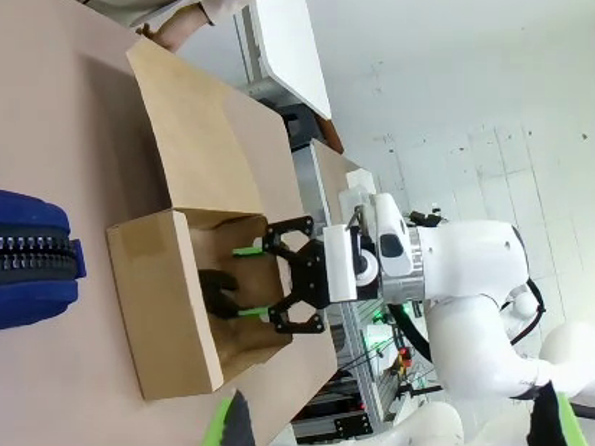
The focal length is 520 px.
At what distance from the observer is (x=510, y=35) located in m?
3.116

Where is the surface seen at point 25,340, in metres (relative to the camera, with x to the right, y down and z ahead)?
(-0.228, 0.094, 0.387)

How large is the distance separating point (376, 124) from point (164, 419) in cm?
312.4

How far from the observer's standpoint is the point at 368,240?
554 millimetres

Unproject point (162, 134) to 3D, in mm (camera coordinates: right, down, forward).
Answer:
(-140, -91, 521)

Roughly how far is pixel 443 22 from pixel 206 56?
4.705 feet

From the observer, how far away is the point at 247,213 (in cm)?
67.8

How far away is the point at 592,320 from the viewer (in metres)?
3.091

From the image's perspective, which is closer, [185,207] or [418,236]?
[185,207]

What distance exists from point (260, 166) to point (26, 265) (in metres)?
0.661

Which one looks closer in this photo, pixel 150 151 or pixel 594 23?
pixel 150 151

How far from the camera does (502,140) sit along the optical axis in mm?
3224

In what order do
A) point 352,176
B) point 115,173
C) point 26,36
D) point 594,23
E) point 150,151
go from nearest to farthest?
1. point 26,36
2. point 115,173
3. point 150,151
4. point 352,176
5. point 594,23

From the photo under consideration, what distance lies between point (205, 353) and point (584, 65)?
11.361ft

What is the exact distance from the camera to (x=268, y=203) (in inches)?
38.76

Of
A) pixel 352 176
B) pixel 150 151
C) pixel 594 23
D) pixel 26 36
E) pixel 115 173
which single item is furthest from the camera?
pixel 594 23

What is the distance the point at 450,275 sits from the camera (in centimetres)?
57.2

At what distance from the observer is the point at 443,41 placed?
3.115 metres

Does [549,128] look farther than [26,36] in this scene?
Yes

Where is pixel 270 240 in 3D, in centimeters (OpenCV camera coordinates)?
(-3.3, 2.1, 62.6)

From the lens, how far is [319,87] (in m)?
1.627

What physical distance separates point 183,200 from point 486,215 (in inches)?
120.99

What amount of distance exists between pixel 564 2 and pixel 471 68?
790 mm
